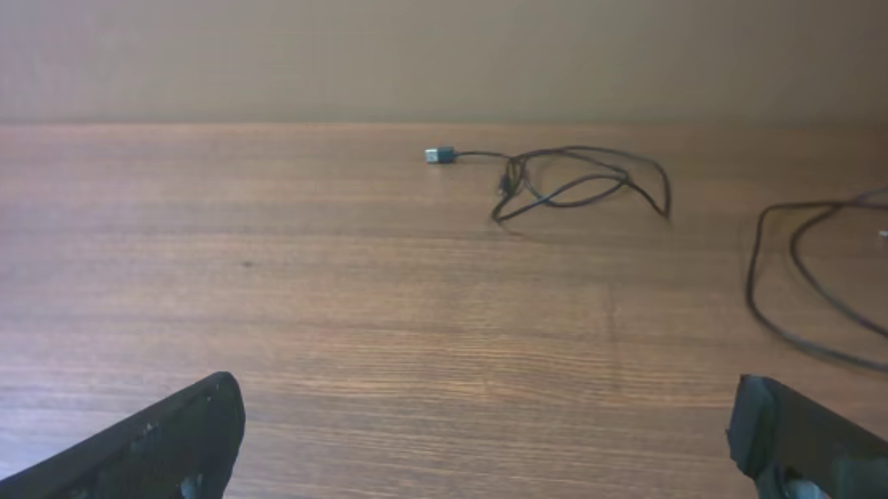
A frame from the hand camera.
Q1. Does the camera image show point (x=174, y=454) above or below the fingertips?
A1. below

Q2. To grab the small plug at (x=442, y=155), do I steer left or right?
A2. left

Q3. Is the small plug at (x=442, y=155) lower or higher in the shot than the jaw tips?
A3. higher

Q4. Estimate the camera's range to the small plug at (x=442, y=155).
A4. around 52.1 cm

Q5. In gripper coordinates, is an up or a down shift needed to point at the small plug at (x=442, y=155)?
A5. down

